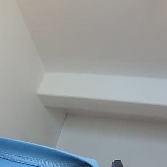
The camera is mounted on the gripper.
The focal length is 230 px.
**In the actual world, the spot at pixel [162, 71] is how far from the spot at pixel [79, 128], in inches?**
It's about 60 inches.

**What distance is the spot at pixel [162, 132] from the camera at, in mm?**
I'd estimate 2923 millimeters.

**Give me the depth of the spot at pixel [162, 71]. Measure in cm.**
The camera is 232 centimeters from the spot at pixel [162, 71].

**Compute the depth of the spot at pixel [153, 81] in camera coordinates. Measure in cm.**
Depth: 246 centimeters.

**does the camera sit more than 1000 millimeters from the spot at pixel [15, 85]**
Yes.

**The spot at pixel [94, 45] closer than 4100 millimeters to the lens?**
Yes.

